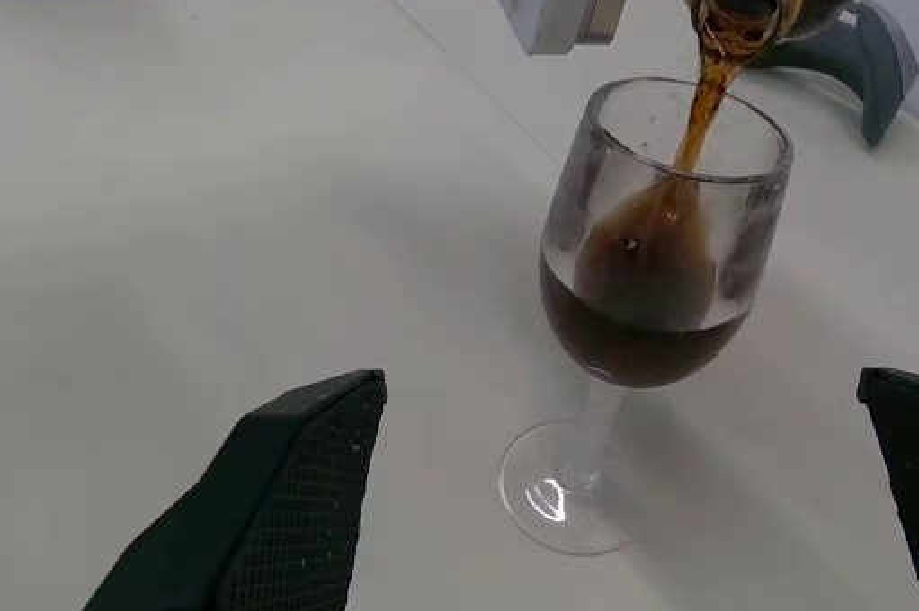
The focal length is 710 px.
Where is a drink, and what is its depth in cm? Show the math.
Pixel: (630, 356)
Opposite edges: (545, 311), (715, 356)
Apparent span = sqrt((715 - 545)^2 + (356 - 311)^2) = 176 px
True span: about 5.5 cm
Distance = focal length * true span / apparent span = 710 * 5.5 / 176 = 22.2 cm
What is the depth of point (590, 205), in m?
0.20
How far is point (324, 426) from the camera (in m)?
0.08
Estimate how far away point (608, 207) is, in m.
0.19
